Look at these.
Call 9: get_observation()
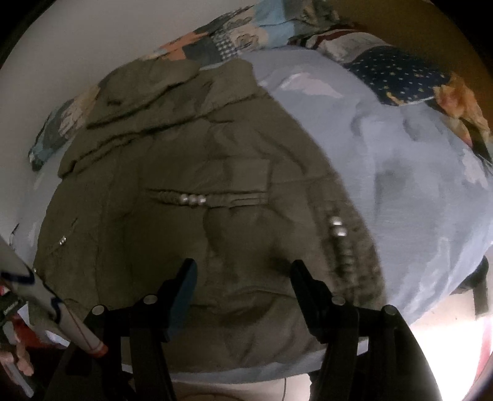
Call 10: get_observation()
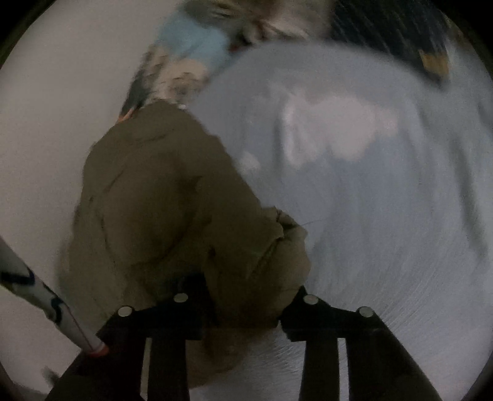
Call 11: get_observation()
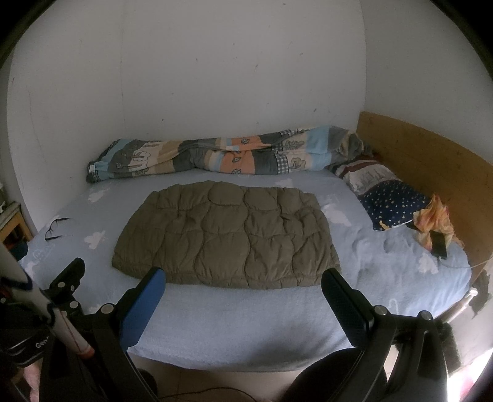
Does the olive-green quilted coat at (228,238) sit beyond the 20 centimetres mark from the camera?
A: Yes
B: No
A: Yes
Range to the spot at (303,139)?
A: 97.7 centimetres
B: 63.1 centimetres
A: 97.7 centimetres
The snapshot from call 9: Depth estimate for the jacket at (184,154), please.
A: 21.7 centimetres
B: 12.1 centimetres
A: 21.7 centimetres
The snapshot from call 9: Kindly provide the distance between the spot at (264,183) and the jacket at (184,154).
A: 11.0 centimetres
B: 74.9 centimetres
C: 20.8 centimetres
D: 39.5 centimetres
A: 11.0 centimetres
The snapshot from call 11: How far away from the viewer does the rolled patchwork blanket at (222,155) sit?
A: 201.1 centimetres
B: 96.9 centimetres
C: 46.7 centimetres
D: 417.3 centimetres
B: 96.9 centimetres
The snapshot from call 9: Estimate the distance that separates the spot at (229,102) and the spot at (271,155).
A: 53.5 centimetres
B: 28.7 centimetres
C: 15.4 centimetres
C: 15.4 centimetres
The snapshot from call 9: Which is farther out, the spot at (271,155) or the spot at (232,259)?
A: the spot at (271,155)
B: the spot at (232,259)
A: the spot at (271,155)
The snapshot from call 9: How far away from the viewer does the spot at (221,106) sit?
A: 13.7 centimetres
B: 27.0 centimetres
B: 27.0 centimetres
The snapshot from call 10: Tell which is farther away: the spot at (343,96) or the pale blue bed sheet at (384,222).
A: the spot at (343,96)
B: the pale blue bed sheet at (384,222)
A: the spot at (343,96)
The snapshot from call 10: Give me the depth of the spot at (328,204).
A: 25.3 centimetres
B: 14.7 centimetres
B: 14.7 centimetres
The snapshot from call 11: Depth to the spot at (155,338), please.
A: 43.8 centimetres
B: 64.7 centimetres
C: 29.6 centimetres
C: 29.6 centimetres
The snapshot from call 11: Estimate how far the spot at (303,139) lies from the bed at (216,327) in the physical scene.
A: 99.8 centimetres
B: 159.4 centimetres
A: 99.8 centimetres
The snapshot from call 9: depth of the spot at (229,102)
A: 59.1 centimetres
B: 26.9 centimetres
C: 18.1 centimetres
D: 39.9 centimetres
B: 26.9 centimetres
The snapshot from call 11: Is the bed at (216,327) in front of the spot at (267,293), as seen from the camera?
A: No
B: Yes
B: Yes
